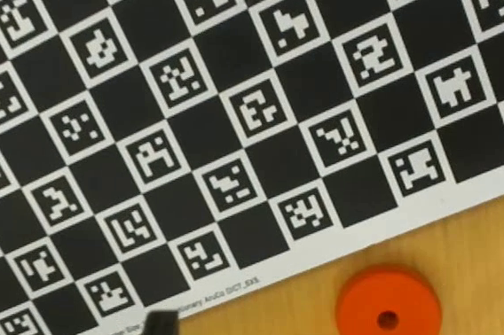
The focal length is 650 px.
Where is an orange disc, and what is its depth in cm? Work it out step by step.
Location: (389, 313)
Edges: (336, 316), (441, 316)
Size in pixels = 441 - 336 = 105 px
True size ≈ 3.6 cm
Depth = focal length * true size / size in pixels = 650 * 3.6 / 105 = 22.3 cm
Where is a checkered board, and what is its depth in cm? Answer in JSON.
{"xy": [125, 113], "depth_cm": 22.1}
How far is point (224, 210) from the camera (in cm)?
22.9
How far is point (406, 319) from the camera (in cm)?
22.9
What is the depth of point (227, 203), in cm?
22.8
